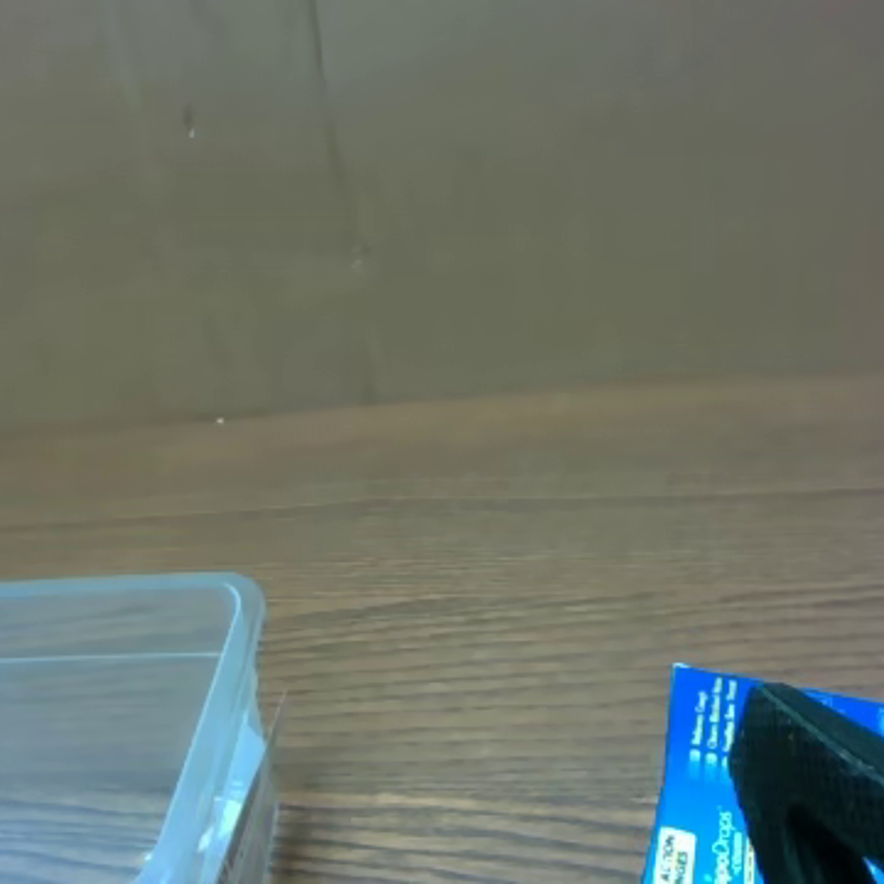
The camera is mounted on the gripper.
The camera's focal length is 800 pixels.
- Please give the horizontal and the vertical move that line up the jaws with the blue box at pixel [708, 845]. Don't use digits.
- four inches right, five inches down
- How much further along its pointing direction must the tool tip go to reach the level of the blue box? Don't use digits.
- four inches
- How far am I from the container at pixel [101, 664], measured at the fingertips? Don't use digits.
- nine inches
